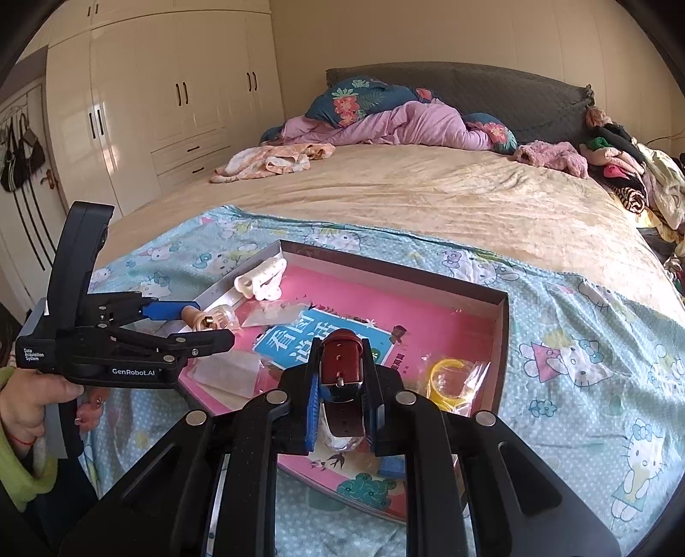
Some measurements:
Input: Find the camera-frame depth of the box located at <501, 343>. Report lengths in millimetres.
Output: 196
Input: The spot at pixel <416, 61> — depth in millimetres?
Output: 1466
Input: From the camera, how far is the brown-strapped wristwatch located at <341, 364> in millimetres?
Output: 98
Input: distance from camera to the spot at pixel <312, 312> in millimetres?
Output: 288
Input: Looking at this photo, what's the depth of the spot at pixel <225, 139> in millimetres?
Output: 2034
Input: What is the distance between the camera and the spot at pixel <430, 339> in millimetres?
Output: 241
